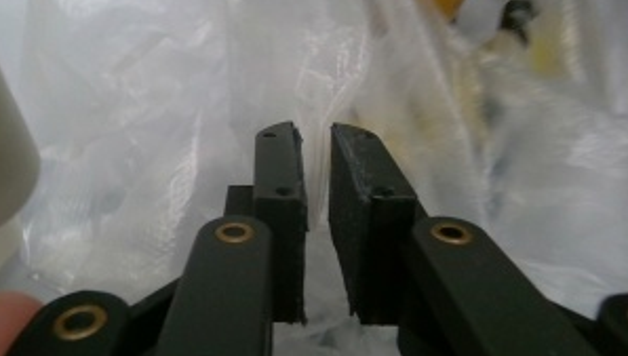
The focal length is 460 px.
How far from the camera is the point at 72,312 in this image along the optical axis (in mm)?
57

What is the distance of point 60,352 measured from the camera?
0.051 metres

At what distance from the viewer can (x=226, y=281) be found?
0.203ft

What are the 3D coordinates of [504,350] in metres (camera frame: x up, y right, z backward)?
(-0.019, 0.021, -0.053)

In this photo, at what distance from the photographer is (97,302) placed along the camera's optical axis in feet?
0.191

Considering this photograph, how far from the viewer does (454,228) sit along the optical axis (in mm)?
76

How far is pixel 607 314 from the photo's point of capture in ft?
0.201

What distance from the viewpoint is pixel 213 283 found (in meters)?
0.061

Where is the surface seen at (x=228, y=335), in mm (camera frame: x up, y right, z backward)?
(-18, -10, -53)

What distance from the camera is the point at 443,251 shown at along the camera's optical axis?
0.070 meters

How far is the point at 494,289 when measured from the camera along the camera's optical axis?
63 millimetres
